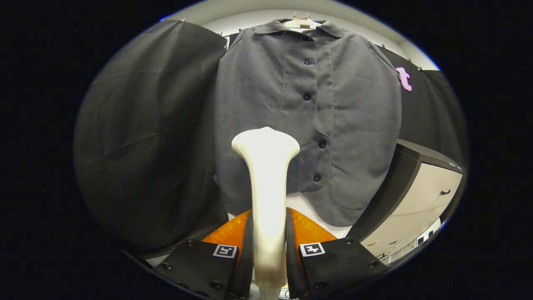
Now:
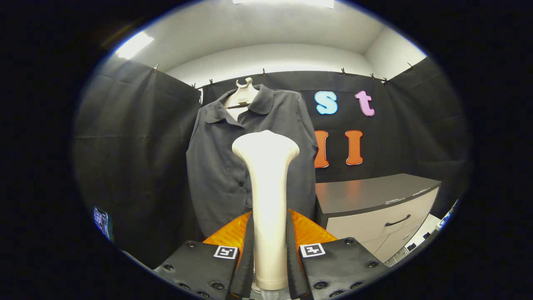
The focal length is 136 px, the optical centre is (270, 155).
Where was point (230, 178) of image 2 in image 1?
[289, 92]
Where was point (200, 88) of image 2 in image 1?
[227, 36]
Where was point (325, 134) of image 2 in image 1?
hidden
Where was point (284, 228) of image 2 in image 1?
on the gripper
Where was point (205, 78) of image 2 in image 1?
[233, 28]
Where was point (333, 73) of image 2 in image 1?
[374, 44]
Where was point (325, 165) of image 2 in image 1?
hidden
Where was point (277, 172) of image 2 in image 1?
moved
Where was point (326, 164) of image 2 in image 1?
hidden
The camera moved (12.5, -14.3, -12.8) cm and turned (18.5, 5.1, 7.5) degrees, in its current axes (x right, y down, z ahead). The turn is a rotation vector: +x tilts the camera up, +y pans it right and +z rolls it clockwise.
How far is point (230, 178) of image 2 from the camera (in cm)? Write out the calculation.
Same point in image 1: (289, 92)
Lens distortion: too large to triangulate
Depth by eye ≈ 41.1 cm
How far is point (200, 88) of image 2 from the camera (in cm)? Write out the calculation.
Same point in image 1: (227, 36)
Lens distortion: too large to triangulate
Depth by eye ≈ 131.3 cm
